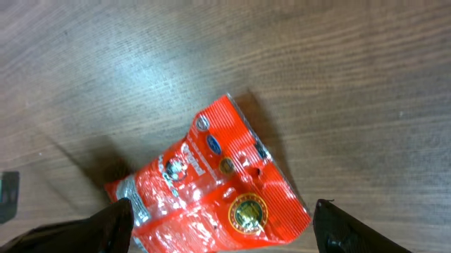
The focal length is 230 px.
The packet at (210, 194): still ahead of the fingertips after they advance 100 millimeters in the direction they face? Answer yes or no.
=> no
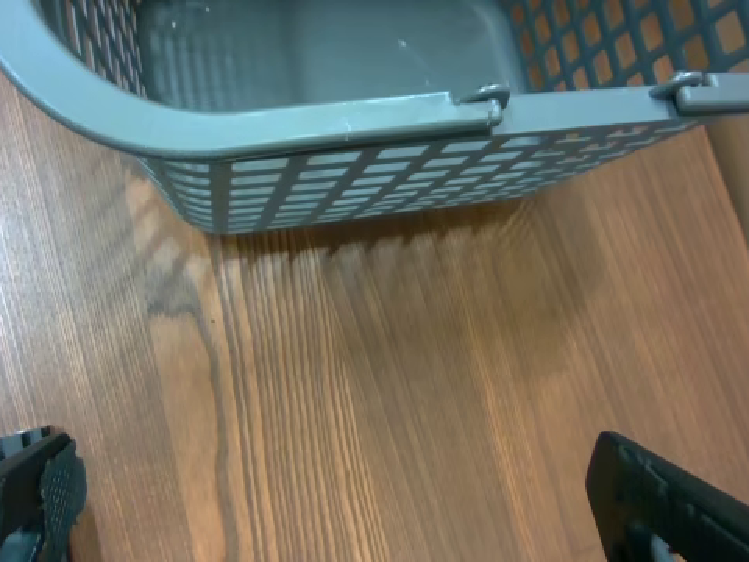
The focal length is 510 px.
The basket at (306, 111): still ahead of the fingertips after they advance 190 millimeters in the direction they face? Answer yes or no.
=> no
